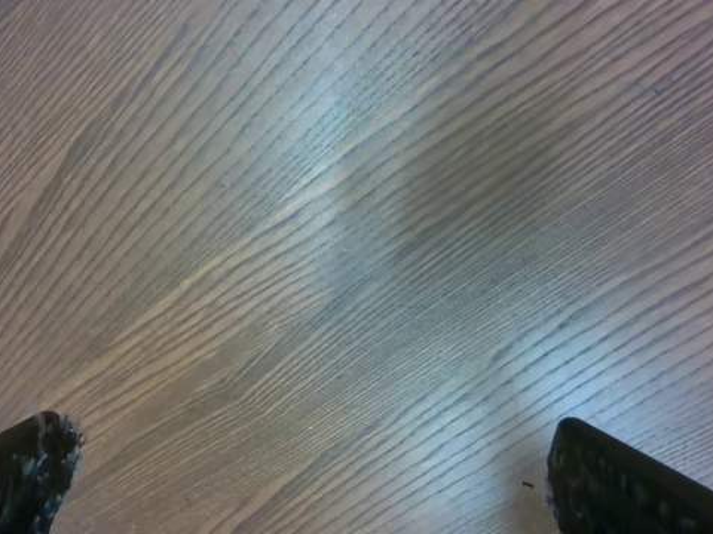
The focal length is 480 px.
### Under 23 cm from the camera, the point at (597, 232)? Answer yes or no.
no

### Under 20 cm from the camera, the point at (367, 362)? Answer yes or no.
no

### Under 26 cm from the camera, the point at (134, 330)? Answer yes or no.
no

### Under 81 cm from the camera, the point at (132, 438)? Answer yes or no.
yes

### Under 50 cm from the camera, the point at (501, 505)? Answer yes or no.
yes

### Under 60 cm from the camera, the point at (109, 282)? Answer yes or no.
yes

